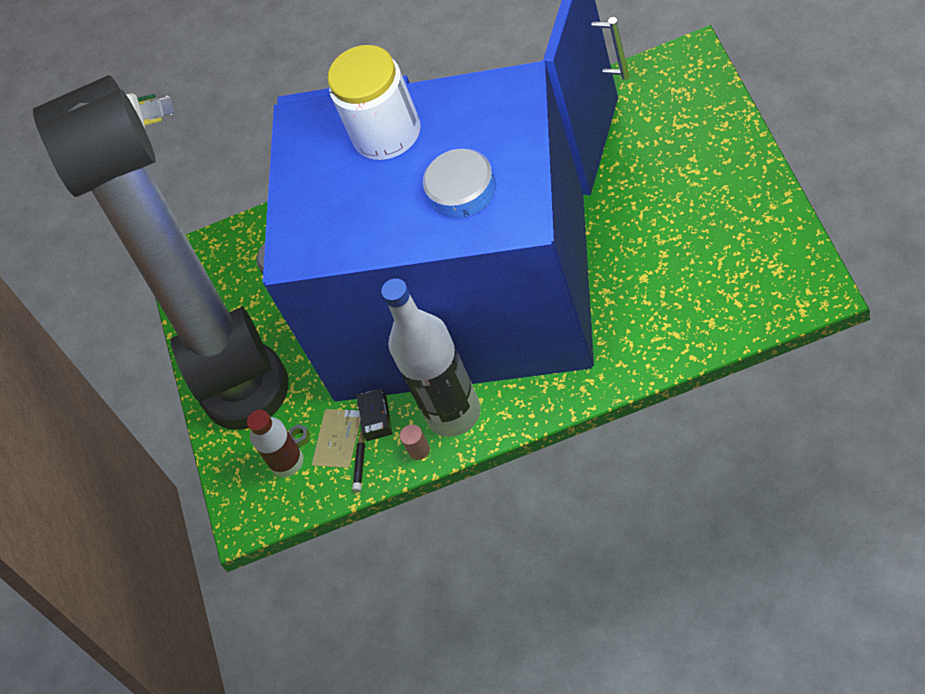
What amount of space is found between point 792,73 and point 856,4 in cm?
20.3

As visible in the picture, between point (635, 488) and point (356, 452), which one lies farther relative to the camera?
point (635, 488)

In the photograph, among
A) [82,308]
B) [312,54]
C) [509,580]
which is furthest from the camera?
[312,54]

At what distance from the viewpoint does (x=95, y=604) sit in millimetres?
2293

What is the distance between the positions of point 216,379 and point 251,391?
79 millimetres

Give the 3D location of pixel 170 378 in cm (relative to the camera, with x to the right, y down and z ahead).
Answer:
(-55.7, 5.9, 317.2)

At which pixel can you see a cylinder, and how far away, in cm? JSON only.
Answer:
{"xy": [415, 442], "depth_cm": 215.5}

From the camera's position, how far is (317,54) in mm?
3522

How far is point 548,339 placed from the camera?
7.022ft

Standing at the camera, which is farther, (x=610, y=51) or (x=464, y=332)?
(x=610, y=51)

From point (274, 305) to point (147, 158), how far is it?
449 millimetres

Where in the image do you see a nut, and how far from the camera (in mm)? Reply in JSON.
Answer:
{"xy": [298, 430], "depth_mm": 2252}

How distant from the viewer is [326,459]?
2.23 meters

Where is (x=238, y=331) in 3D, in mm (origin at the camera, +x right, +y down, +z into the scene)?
(-293, -21, 2184)

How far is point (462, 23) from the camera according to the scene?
3472 mm

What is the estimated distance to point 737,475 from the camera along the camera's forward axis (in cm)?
279.5

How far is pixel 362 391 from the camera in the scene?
2.25 metres

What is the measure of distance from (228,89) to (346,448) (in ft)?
4.95

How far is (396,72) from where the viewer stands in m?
2.01
